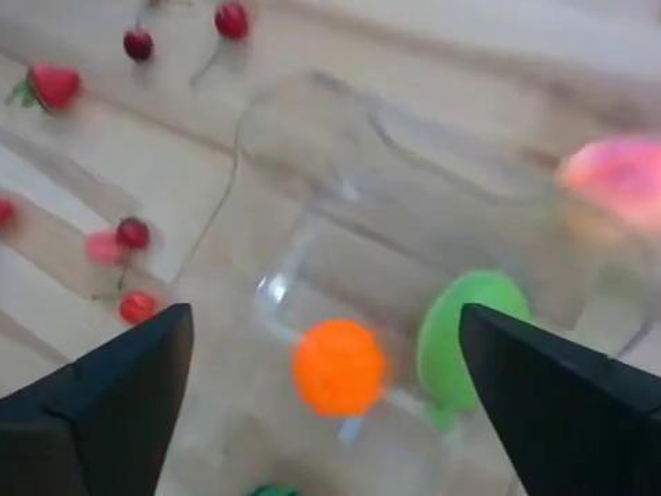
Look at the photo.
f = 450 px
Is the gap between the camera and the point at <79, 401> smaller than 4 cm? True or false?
false
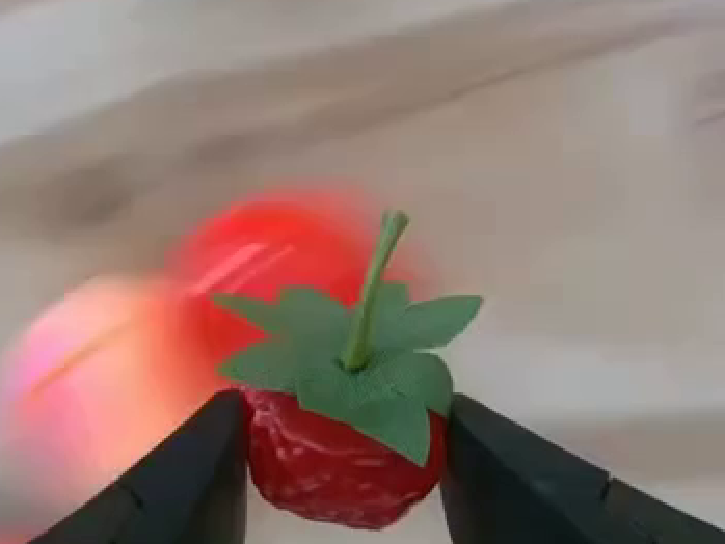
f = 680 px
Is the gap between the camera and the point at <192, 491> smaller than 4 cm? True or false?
false
